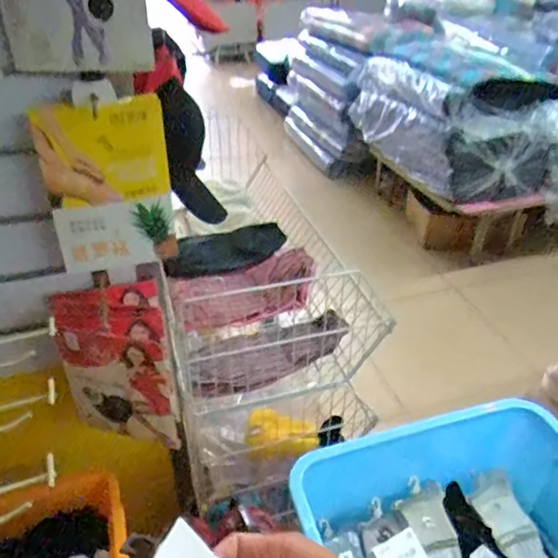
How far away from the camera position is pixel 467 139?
2094 millimetres

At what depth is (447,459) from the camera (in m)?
0.983

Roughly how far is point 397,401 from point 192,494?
136.6 centimetres

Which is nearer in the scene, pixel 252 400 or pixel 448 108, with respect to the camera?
pixel 252 400

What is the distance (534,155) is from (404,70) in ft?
2.400

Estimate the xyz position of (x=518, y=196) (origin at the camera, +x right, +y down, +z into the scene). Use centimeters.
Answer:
(104.8, -36.0, 227.1)

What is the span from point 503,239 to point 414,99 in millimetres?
805

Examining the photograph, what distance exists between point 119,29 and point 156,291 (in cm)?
41.1

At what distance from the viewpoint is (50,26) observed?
0.614 metres

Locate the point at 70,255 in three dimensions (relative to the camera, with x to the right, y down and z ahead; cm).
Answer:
(-31.0, -3.5, 77.3)

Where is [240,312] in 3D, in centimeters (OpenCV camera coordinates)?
(-8.9, 7.7, 118.7)

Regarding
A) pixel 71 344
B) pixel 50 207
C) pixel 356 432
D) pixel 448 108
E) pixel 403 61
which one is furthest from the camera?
pixel 403 61

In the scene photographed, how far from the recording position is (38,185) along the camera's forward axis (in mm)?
715

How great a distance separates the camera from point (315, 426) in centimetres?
124.8

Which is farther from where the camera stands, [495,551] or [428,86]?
[428,86]

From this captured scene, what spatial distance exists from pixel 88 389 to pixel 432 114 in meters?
1.970

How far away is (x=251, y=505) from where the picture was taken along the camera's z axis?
119.2cm

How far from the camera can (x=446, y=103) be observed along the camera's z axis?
7.675ft

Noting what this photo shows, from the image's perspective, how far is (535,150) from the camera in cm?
219.8

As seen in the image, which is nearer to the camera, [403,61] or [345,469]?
[345,469]

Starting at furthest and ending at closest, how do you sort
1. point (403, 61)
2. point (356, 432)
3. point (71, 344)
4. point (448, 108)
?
point (403, 61)
point (448, 108)
point (356, 432)
point (71, 344)

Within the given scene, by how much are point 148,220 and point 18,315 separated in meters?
0.299

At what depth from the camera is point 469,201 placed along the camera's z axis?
2.225 metres
